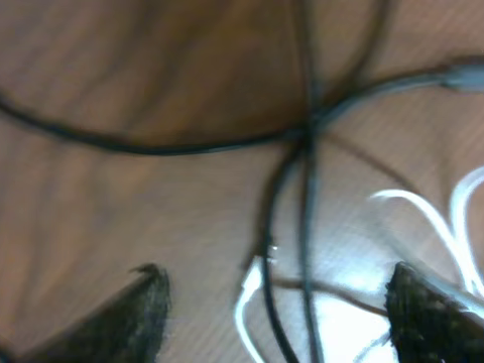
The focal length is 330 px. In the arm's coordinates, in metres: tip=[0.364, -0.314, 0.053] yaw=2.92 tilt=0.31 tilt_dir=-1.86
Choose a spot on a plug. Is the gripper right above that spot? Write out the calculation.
Plug: at (480, 74)
Going straight down, the gripper lands at: (268, 238)
Error right in the picture ≈ 0.093 m
Error up in the picture ≈ 0.076 m
Picture right, in the arm's axes = (cos(yaw), sin(yaw)) = (cos(2.92), sin(2.92)) = (-0.976, 0.220)
Picture up, in the arm's axes = (-sin(yaw), cos(yaw)) = (-0.220, -0.976)
Move = error right · picture right + error up · picture up = 0.093 · (-0.976, 0.220) + 0.076 · (-0.220, -0.976) = (-0.107, -0.054) m
Target = tip + move = (0.364, -0.314) + (-0.107, -0.054) = (0.257, -0.368) m
Length of the move = √((-0.107)² + (-0.054)²) = 0.120 m
Lined up (within 0.02 m)? 0.120 ≥ 0.02, so no
